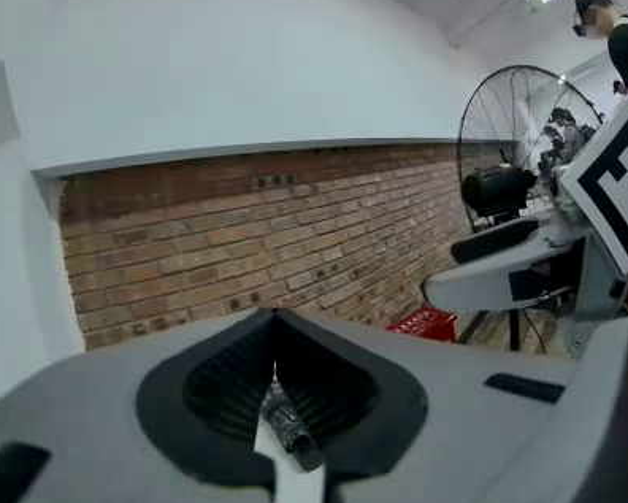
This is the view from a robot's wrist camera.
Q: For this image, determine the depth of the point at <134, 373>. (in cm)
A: 5.7 centimetres
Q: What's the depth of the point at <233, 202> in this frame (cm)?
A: 83.0 centimetres
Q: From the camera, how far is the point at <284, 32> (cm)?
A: 81.8 centimetres
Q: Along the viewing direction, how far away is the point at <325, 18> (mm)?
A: 993 millimetres
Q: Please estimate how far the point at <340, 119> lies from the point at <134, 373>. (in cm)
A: 109.8 centimetres
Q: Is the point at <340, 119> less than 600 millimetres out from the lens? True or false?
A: false
